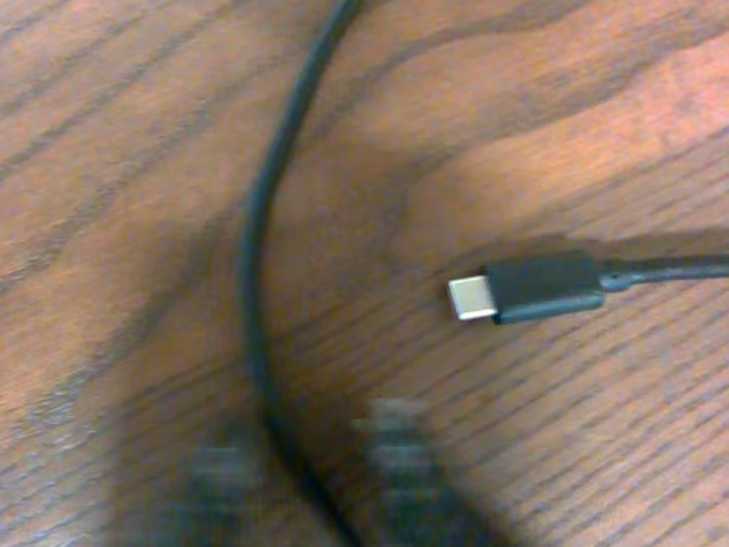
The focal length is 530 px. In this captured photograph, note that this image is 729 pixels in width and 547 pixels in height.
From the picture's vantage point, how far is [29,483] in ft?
0.303

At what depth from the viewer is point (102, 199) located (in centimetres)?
10.3

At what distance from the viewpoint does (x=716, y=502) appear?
4.30 inches

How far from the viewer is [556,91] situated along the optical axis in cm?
12.0

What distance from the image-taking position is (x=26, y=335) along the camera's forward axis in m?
0.097

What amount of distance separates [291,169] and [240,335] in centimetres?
3.6

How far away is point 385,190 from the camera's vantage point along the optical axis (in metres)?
0.111

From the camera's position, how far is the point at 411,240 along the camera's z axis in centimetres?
11.0

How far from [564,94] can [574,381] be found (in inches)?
2.42

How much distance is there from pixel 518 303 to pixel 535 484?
35 mm

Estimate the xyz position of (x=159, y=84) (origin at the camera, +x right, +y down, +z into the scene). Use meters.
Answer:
(-0.044, -0.041, 0.108)

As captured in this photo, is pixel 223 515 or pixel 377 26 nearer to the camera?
pixel 223 515

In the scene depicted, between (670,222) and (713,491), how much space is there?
0.054 m

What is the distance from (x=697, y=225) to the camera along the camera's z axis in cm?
11.9

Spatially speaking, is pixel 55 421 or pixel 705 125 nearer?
pixel 55 421

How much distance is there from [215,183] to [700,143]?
10.5cm

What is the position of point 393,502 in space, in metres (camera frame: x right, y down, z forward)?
(0.005, 0.043, 0.101)

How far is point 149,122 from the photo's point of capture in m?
0.107

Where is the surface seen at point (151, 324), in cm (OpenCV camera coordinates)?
(-4.2, 1.0, 10.0)

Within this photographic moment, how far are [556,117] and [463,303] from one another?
1.86 inches
